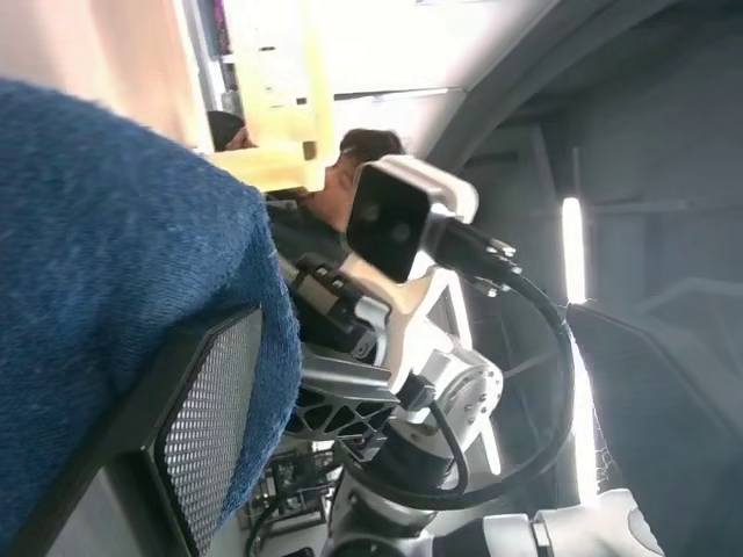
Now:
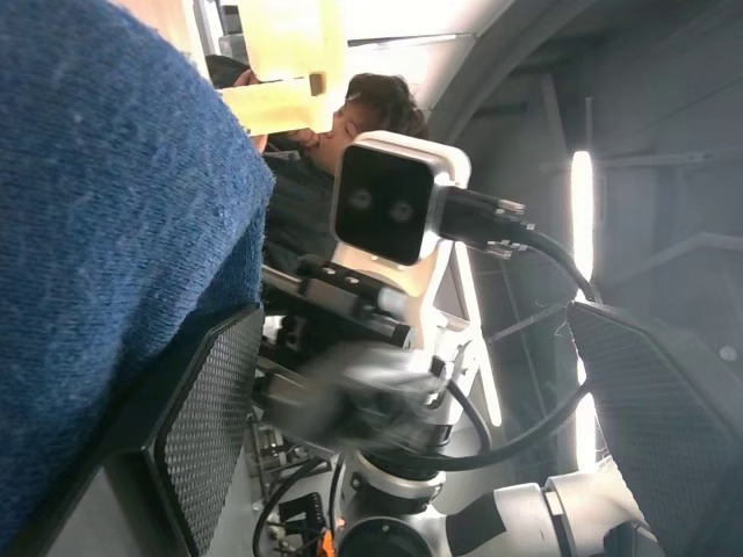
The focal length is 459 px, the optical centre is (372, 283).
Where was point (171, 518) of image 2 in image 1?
on the gripper
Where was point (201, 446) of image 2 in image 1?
on the gripper
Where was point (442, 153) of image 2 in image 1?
moved
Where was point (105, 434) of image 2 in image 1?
on the gripper
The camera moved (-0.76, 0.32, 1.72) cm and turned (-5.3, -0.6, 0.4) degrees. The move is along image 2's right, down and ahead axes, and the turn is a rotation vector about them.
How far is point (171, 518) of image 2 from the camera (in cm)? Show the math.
Same point in image 1: it moves with the camera, so can't triangulate
Estimated depth ≈ 6.3 cm
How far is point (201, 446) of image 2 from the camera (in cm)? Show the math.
Same point in image 1: it moves with the camera, so can't triangulate
Estimated depth ≈ 6.9 cm
